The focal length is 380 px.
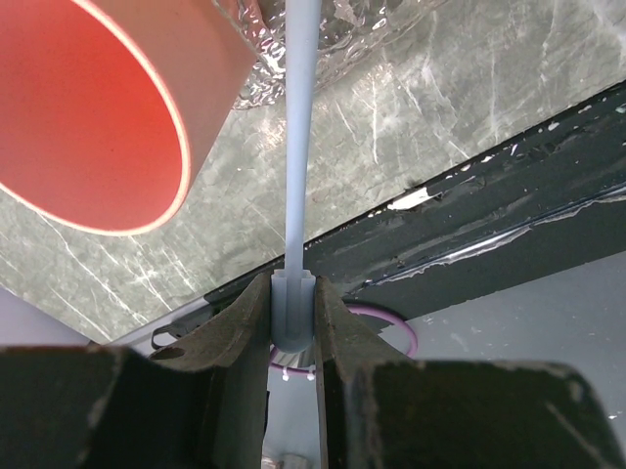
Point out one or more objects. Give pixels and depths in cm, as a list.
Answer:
- tray [381,24]: 19.6 cm
- toothbrush [297,146]: 12.4 cm

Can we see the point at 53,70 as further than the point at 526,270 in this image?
No

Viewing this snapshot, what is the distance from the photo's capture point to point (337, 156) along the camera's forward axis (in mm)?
256

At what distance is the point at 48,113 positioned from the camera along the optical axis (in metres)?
0.149

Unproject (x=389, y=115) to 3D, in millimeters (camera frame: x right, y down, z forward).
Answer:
(47, -73, 231)

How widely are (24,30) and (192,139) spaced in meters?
0.080

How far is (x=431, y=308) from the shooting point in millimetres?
335

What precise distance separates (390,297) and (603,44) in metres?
0.222

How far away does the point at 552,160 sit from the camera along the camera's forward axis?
0.230m

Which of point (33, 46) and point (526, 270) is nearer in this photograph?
point (33, 46)

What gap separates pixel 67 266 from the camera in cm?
40.2

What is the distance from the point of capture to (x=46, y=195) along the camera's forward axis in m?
0.143

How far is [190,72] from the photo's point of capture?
4.47 inches

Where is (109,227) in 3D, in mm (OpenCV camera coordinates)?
(-76, -4, 143)

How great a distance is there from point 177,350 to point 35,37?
13.5 cm

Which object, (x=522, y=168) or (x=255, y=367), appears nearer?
(x=255, y=367)

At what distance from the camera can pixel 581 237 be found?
0.259 metres

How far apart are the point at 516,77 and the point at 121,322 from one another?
1.539ft
